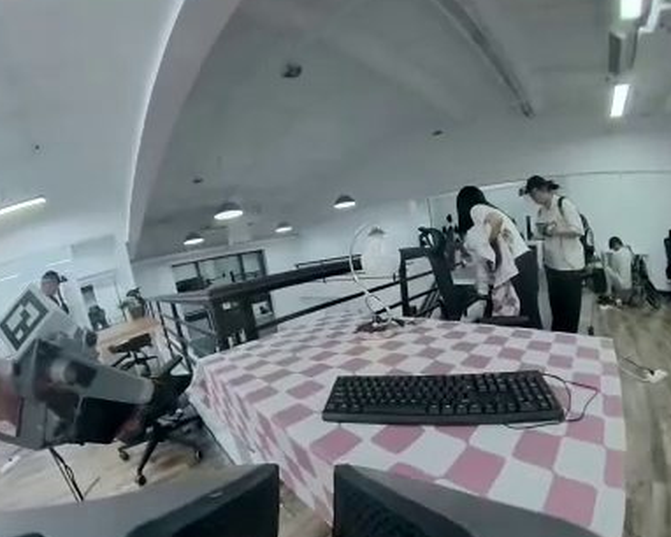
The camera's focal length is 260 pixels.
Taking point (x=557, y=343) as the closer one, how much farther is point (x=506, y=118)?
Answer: approximately 421.1 centimetres
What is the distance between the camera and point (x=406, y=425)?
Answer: approximately 41.7 centimetres
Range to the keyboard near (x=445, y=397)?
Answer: approximately 45.0 centimetres
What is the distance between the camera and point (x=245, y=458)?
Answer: approximately 101.8 centimetres
